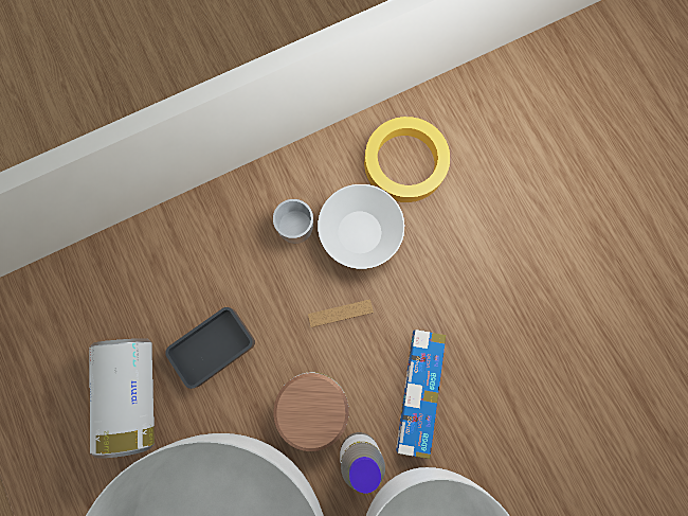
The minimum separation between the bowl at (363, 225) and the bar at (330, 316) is 5 centimeters.
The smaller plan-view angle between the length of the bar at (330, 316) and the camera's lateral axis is 14°.
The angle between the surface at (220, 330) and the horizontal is 0°.
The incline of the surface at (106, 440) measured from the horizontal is 8°.
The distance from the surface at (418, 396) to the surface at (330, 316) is 14 centimeters.
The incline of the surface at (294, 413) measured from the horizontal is 0°.
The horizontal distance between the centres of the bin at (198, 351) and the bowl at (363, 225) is 23 centimeters.
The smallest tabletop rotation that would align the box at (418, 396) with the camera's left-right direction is 80°.
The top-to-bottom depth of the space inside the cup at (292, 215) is 4 centimeters.
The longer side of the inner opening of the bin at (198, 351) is 9 centimeters.
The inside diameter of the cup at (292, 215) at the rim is 4 centimeters.
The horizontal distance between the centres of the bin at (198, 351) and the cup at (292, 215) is 18 centimeters.
